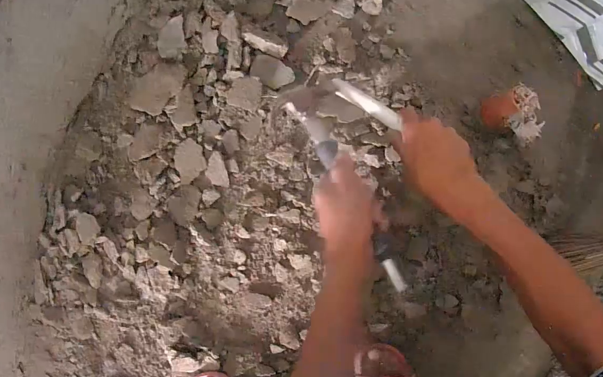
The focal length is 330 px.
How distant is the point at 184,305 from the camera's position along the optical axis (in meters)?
0.465

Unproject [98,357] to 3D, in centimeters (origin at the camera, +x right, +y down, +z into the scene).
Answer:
(-40.3, 29.6, 47.6)

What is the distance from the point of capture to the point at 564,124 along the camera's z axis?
46.6 centimetres

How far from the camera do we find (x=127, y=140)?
47.2 cm

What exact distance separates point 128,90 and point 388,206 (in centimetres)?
45.7

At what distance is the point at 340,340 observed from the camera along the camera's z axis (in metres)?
0.298

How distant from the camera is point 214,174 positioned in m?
0.466

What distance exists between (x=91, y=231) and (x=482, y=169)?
63.1 centimetres

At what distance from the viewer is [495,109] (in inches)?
17.97

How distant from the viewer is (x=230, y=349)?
45.8 cm

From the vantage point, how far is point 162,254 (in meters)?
0.445

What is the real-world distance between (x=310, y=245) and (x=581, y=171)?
52.4 cm

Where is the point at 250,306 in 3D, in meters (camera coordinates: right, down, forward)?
(-0.080, 0.175, 0.472)

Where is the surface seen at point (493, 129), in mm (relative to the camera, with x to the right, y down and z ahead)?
(308, -108, 466)

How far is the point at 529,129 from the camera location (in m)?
0.387
